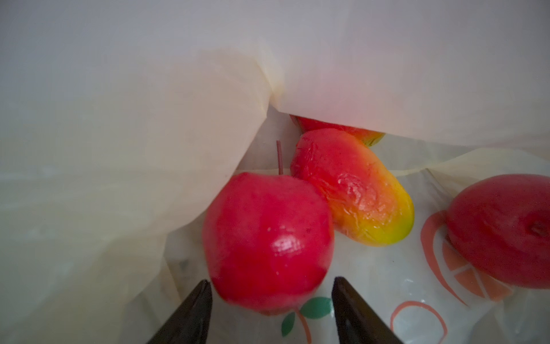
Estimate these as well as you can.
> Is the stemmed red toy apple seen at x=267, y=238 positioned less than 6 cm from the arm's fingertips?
Yes.
